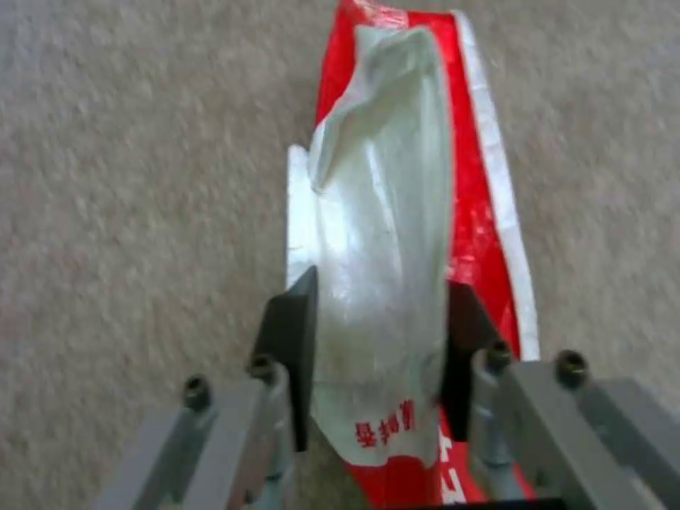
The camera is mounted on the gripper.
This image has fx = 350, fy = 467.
farther of point x=152, y=376 and point x=270, y=129	Point x=270, y=129
camera range gap point x=228, y=273 over the red-and-white crushed packet seen at x=397, y=255	0.8 inches
point x=392, y=132 z distance from camera	4.5 inches
point x=132, y=297 distance from viewpoint	5.0 inches
point x=382, y=282 range from camera	4.5 inches
range to point x=388, y=144	4.6 inches
